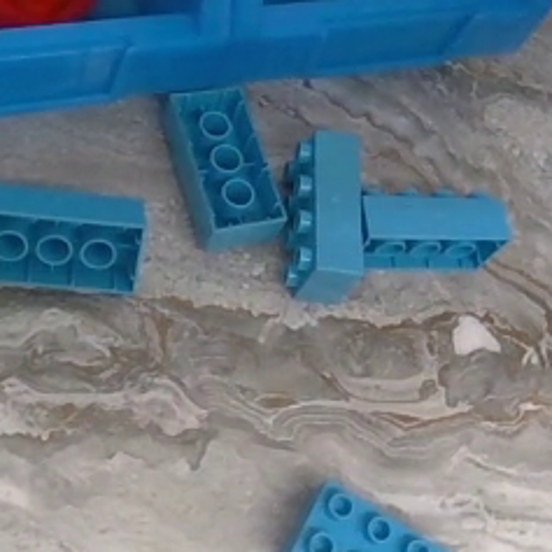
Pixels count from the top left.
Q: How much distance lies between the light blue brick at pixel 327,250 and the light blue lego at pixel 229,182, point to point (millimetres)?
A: 48 mm
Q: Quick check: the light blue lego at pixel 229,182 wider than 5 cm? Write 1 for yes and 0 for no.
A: 0
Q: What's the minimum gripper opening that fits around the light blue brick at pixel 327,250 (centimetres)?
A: 2.7 cm
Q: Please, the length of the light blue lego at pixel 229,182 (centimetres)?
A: 6.7 cm
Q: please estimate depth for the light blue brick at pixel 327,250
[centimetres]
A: 35.2 cm
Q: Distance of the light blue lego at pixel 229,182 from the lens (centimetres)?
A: 36.3 cm
